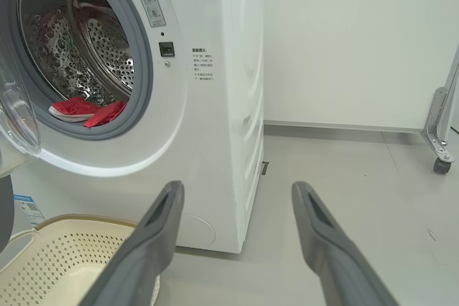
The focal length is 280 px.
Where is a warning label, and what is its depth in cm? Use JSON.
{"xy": [203, 65], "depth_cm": 37.6}
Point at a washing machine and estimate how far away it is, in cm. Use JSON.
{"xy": [133, 32], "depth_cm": 37.8}
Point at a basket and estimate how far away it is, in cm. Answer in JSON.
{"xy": [30, 293], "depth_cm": 50.9}
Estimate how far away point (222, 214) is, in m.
0.526
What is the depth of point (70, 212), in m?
0.618
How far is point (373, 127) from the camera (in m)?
0.929
